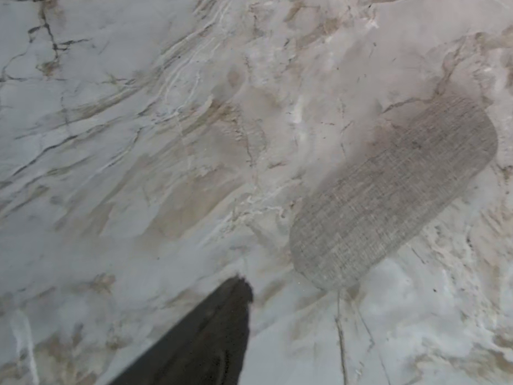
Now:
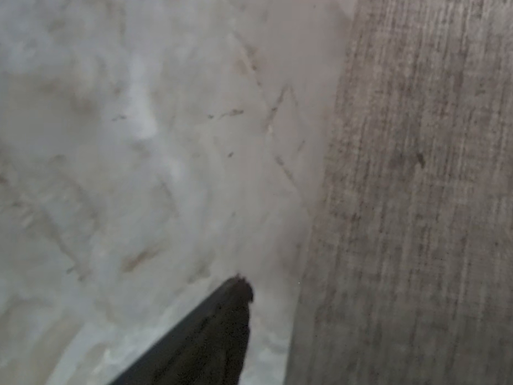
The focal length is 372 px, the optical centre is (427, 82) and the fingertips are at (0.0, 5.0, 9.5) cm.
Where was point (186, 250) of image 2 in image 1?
[295, 167]
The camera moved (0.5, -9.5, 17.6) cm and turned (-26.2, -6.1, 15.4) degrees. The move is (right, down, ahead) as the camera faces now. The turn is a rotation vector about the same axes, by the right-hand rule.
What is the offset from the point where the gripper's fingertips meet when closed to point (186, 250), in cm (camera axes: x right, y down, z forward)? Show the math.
In image 1: (295, 167)
Lens distortion: small
Without the rotation = (295, 167) rotated by (26.2, 6.1, -15.4) degrees = (343, 22)
Parallax in y = 22 - 250 = -228 px
Pixels from centre = 22 - 82 = -60 px
Depth = (focal length · move down - pixels from centre · move ahead) / parallax = (372 · (-9.5) - (-60) · 17.6) / (-228) = (-3534 - (-1056)) / (-228) = -2478 / (-228) = 10.9 cm
Right of the camera ≈ -7.1 cm
Down from the camera ≈ 4.5 cm
From the fingertips = (right, down, depth) - fingertips = (-7.1, 4.5, 10.9) - (0.0, 5.0, 9.5) = (-7.1, -0.5, 1.4) cm
Between the fingers? no
